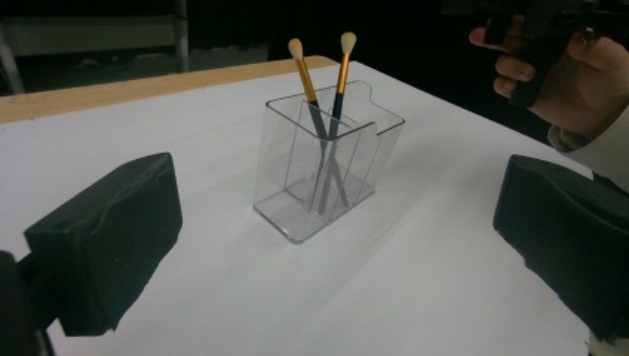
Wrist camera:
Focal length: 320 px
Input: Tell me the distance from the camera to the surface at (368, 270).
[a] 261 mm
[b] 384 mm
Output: [a]
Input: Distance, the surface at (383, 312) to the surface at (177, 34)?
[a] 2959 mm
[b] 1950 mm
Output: [b]
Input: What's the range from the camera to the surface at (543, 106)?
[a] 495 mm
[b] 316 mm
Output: [b]
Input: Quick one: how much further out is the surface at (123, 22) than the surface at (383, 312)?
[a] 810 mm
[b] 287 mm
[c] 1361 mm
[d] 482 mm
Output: [c]
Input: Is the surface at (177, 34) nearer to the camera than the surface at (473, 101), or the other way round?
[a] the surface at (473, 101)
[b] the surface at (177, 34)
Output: [a]
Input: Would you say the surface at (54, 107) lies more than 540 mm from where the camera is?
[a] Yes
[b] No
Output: [b]
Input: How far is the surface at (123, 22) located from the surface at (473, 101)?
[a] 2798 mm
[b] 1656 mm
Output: [b]
